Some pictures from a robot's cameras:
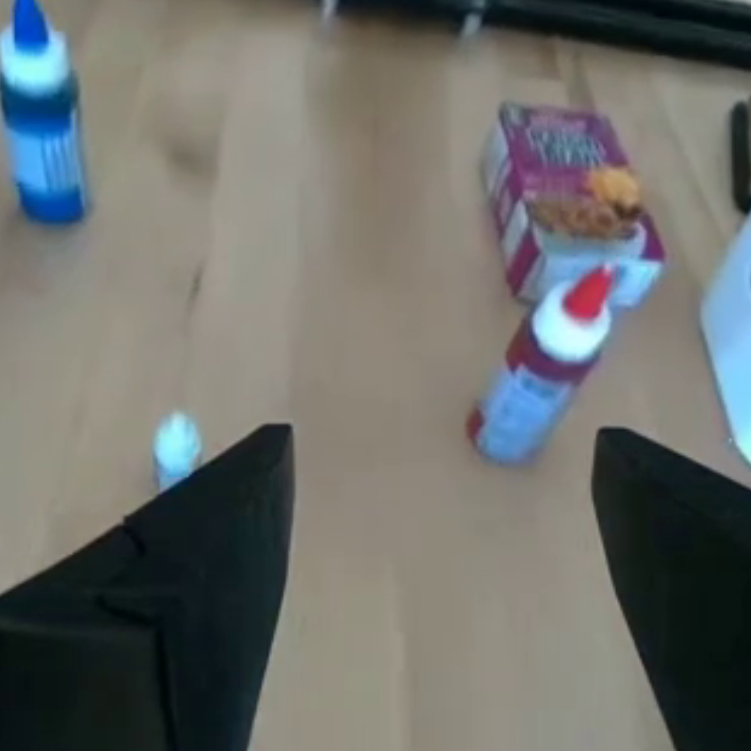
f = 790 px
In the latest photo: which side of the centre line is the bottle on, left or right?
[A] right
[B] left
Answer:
A
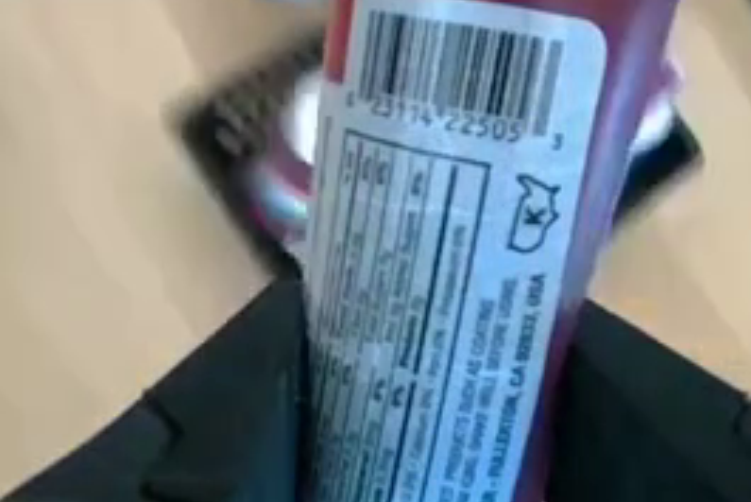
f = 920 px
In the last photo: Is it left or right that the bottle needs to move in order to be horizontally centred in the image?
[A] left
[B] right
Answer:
A
